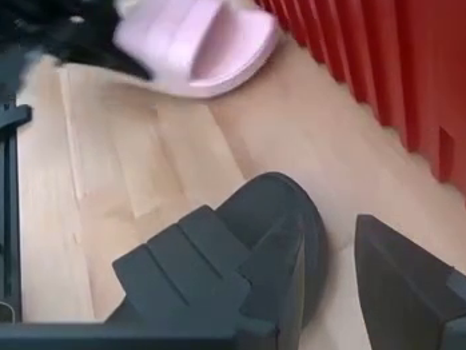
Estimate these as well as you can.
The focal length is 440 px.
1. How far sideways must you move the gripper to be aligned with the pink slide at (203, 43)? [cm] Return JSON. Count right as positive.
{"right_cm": -9.0}
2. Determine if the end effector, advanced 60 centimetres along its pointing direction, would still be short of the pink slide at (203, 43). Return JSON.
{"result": false}
